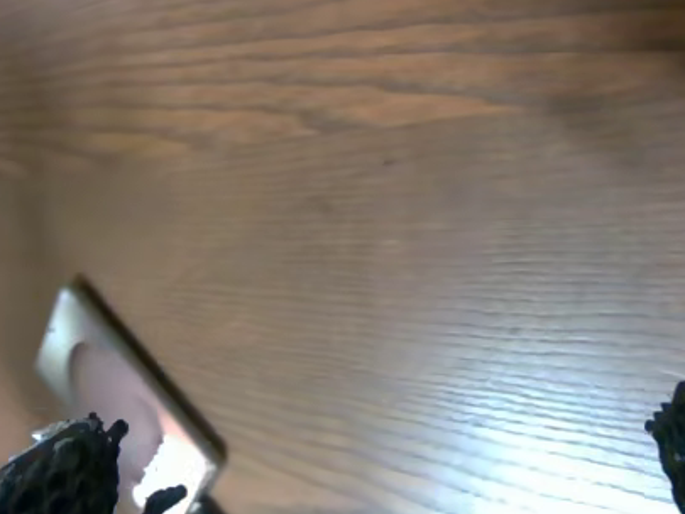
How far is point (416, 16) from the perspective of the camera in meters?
0.237

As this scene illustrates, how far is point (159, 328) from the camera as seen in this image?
33.4 centimetres

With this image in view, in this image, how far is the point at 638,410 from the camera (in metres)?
0.199

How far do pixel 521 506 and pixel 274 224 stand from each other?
0.173 metres

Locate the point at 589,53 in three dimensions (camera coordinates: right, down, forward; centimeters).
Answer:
(9.3, -7.7, 20.1)

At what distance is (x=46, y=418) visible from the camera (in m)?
0.403

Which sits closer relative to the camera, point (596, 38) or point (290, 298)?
point (596, 38)

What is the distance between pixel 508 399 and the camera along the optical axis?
0.224 m

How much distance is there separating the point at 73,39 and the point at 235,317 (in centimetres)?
22.1

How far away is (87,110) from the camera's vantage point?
0.360 m

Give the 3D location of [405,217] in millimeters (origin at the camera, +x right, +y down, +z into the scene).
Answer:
(28, -18, 245)

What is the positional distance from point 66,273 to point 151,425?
126mm

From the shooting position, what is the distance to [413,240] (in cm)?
24.3

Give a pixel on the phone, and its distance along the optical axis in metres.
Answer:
[112, 377], 0.349 metres

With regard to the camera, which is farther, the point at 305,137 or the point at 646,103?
the point at 305,137

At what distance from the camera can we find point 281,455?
11.42 inches

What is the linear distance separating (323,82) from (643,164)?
14.7 centimetres
